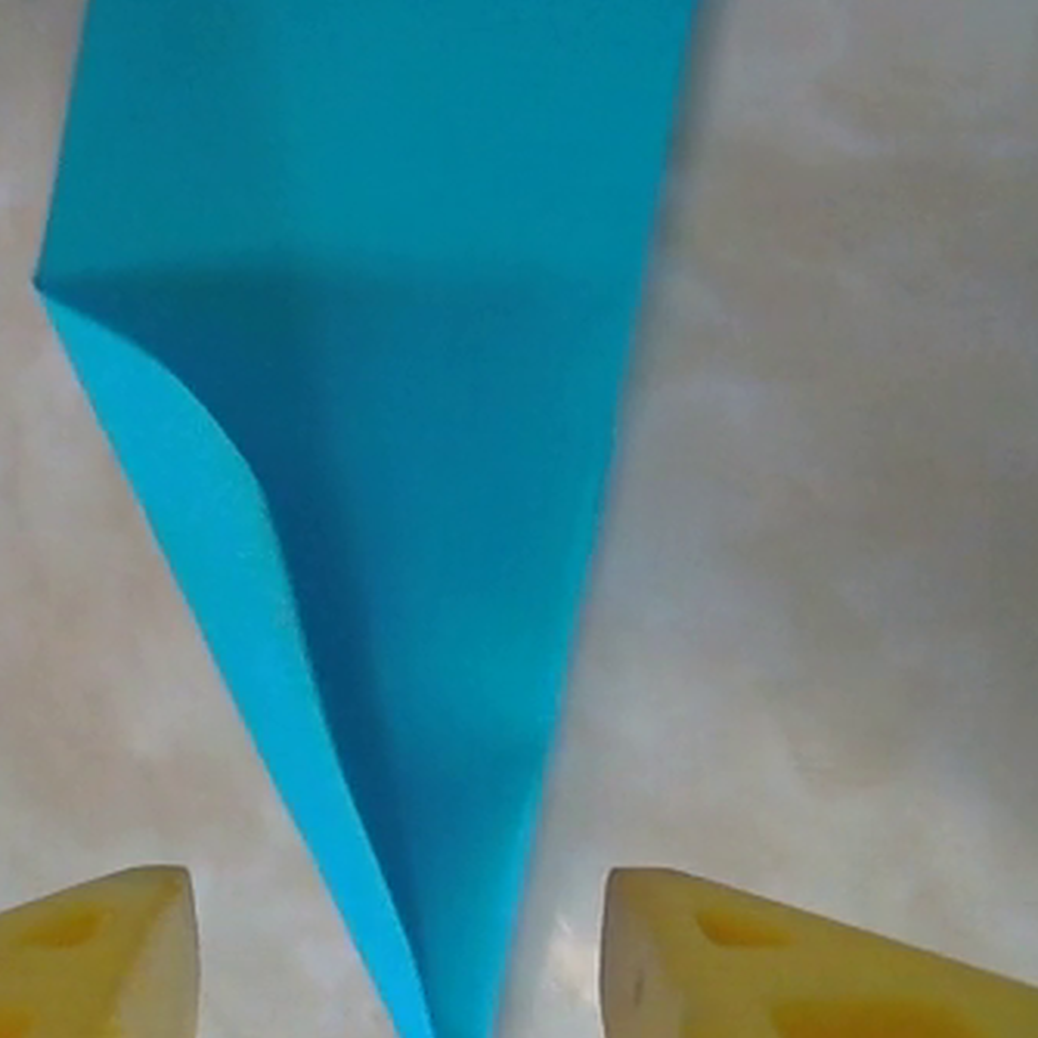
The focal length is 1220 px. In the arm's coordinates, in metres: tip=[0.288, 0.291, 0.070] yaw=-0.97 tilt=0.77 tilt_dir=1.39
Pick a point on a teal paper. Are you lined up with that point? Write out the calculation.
Teal paper: pixel (395, 119)
Going straight down, the gripper lands at: (691, 794)
Gap right in the image ≈ -0.039 m
Gap up in the image ≈ 0.087 m
Image right, in the arm's axes = (cos(yaw), sin(yaw)) = (cos(-0.97), sin(-0.97)) = (0.565, -0.825)
Image up, in the arm's axes = (-sin(yaw), cos(yaw)) = (0.825, 0.565)
Move = gap right × image right + gap up × image up = -0.039 × (0.565, -0.825) + 0.087 × (0.825, 0.565) = (0.050, 0.081) m
Goal = tip + move = (0.288, 0.291) + (0.050, 0.081) = (0.338, 0.372) m
Distance to move = √(0.050² + 0.081²) = 0.095 m
Lined up (within 0.02 m)? 0.095 ≥ 0.02, so no
